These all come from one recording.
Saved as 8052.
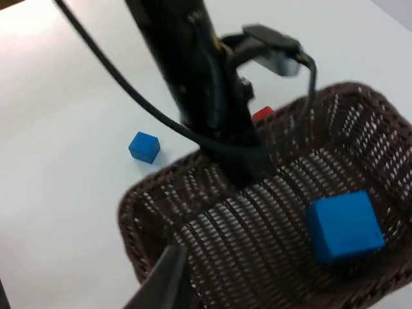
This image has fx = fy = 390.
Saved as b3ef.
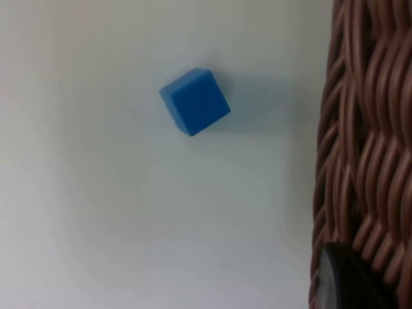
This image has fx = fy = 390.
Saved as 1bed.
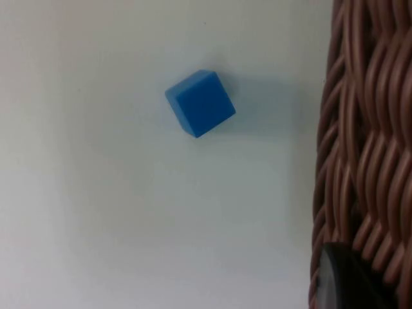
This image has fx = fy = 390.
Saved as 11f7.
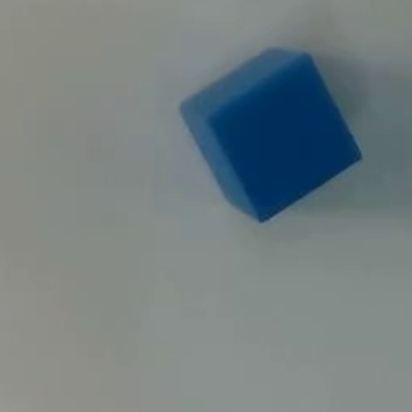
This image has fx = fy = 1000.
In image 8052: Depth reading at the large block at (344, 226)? 41.3 centimeters
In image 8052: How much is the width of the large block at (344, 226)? 7.3 centimeters
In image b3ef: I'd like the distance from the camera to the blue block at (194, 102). 23.7 centimeters
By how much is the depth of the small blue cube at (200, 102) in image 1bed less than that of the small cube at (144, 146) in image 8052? 27.6 centimeters
